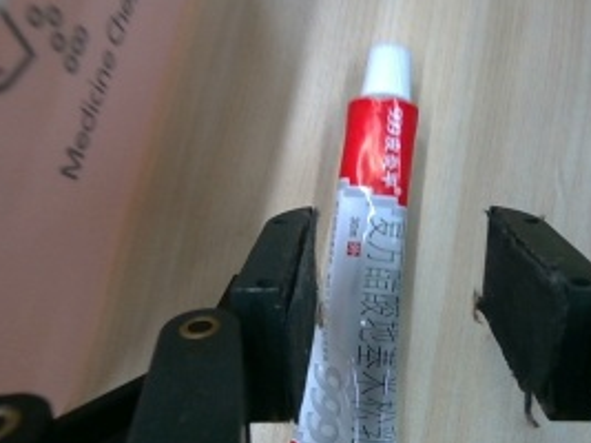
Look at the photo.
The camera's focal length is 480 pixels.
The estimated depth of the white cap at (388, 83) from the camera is 14 centimetres.
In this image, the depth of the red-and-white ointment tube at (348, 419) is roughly 12 centimetres.
